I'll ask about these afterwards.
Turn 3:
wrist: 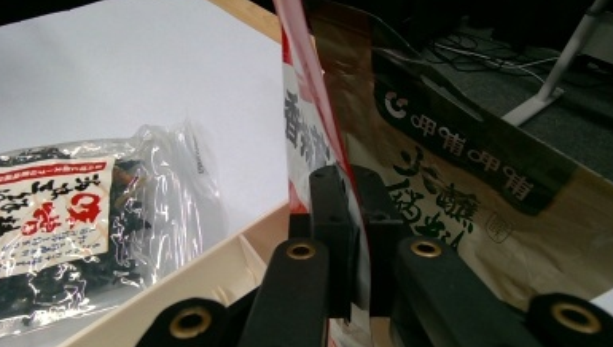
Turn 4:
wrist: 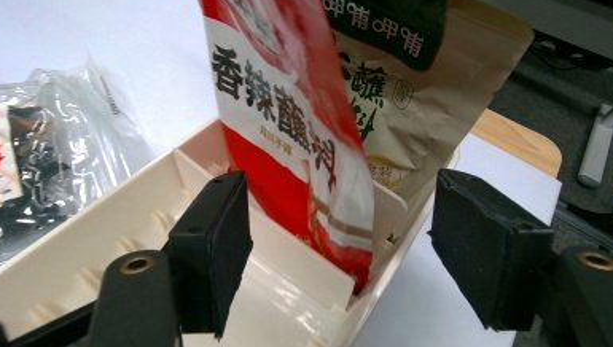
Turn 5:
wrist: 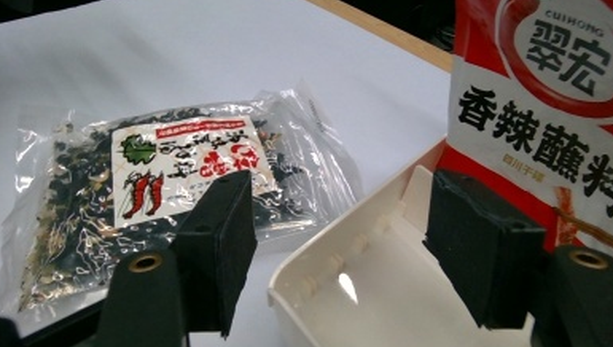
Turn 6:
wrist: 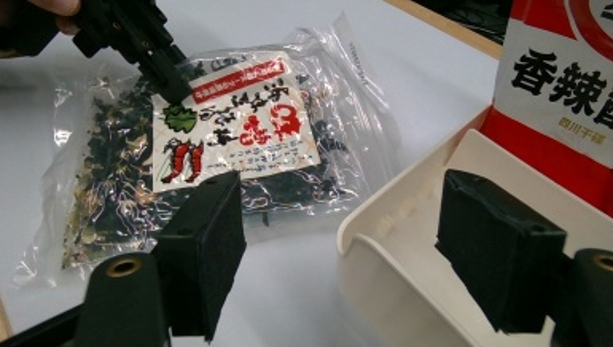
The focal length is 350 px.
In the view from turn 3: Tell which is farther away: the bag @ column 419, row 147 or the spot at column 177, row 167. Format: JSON {"value": "spot at column 177, row 167"}
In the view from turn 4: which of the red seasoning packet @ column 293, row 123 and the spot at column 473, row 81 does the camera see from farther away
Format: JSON {"value": "red seasoning packet @ column 293, row 123"}
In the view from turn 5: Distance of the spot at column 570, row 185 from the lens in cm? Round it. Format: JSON {"value_cm": 18}
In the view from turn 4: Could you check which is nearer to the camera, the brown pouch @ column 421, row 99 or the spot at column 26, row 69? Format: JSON {"value": "brown pouch @ column 421, row 99"}
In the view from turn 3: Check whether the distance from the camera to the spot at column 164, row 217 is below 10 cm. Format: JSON {"value": false}
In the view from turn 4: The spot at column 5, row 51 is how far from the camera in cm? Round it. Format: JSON {"value_cm": 33}
